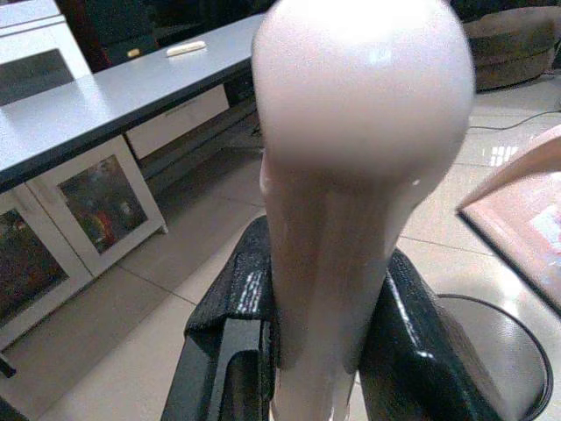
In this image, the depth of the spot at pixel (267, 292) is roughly 6.6 cm.
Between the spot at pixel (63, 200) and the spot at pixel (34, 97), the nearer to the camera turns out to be the spot at pixel (34, 97).
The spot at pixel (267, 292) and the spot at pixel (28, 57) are 126.8 cm apart.
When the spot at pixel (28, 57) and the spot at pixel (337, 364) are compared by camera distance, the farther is the spot at pixel (28, 57).
